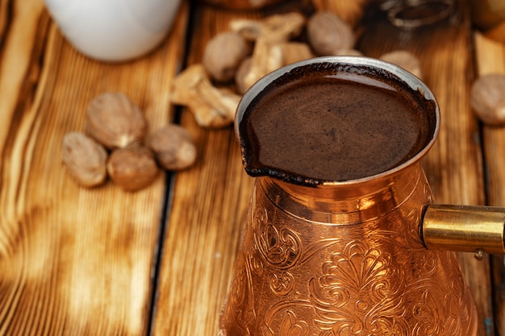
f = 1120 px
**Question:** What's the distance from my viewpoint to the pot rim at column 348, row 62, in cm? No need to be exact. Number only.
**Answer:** 39

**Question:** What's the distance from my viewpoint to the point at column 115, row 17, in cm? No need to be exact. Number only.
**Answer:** 53

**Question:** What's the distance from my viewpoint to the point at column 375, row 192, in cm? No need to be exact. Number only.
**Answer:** 36

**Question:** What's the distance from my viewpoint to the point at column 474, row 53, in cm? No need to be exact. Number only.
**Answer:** 55

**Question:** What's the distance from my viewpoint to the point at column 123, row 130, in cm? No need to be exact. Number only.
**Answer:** 50

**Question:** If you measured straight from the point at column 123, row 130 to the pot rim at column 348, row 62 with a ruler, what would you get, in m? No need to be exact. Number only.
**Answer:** 0.15

